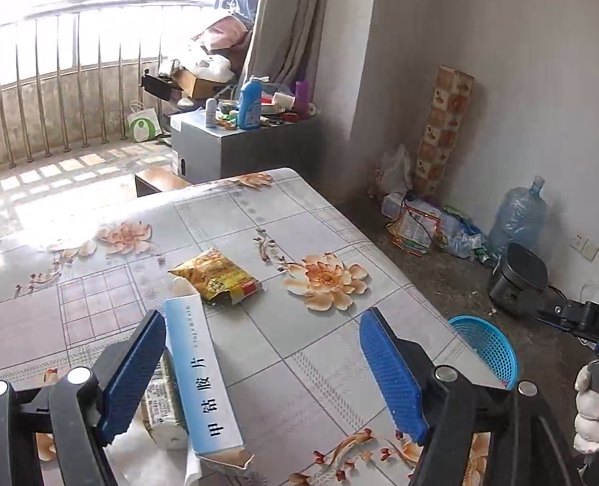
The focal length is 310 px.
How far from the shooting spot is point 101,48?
4.774 ft

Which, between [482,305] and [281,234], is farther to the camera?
[482,305]

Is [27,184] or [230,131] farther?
[27,184]

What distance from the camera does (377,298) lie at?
373 mm

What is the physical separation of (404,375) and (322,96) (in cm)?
152.5

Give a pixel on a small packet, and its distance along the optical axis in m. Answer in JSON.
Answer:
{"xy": [160, 398], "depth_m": 0.175}

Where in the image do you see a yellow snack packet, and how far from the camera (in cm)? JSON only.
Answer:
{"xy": [217, 276], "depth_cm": 33.2}

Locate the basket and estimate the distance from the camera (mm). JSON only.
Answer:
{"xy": [487, 351], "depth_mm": 719}

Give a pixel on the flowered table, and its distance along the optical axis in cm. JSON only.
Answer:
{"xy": [312, 382], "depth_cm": 26.9}

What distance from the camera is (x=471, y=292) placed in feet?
3.796

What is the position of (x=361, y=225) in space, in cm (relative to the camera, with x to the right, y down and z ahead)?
(29.0, -7.8, 141.9)

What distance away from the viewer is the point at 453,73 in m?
1.172

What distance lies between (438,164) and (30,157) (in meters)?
2.610

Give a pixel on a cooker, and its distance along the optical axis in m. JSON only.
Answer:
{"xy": [518, 276], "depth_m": 0.971}

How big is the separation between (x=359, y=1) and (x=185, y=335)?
143.1cm

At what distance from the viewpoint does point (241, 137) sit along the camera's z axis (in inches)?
40.36

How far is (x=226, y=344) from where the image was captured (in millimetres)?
286

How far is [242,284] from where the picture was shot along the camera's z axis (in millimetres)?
335

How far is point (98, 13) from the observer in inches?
50.50

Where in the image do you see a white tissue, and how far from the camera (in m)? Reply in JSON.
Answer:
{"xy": [160, 483], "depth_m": 0.164}

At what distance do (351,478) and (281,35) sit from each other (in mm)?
1573

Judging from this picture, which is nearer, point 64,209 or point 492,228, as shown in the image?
point 64,209

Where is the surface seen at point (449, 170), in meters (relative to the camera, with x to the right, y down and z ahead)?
(0.872, -0.405, 1.610)
